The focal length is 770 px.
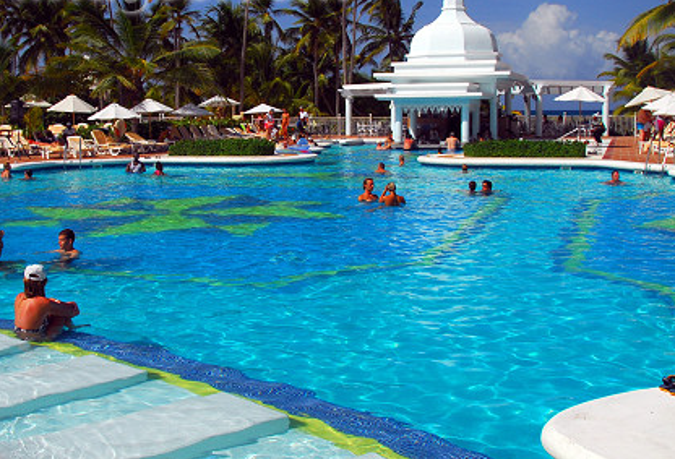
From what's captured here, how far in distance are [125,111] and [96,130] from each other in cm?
227

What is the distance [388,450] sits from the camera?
520cm

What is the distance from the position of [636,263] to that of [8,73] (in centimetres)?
2977

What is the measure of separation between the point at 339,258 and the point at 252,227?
10.9ft

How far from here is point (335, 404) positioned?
614 centimetres

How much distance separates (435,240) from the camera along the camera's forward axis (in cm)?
1293

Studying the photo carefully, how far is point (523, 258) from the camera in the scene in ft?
37.8

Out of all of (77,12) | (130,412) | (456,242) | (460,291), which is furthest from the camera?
(77,12)

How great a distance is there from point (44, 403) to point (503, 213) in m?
11.7

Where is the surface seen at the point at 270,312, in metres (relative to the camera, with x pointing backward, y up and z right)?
(-8.96, -0.95, -0.78)

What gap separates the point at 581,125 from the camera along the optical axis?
119 ft

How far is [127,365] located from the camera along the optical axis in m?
6.31

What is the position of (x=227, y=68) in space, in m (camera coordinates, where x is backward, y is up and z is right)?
(-47.20, 9.95, -6.78)

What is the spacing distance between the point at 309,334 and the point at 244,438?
10.5 ft

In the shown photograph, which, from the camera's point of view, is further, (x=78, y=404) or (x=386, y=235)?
(x=386, y=235)

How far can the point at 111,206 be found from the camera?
1722 centimetres

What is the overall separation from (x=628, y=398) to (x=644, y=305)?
181 inches

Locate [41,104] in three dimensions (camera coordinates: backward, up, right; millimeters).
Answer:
(-33539, 5558, -13184)

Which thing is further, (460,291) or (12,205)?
(12,205)

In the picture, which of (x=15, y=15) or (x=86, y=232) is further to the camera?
(x=15, y=15)

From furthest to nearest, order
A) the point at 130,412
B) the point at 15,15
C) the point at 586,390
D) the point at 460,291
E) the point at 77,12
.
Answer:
the point at 15,15
the point at 77,12
the point at 460,291
the point at 586,390
the point at 130,412

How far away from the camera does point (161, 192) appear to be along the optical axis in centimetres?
1985

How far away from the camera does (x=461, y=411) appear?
6138 mm
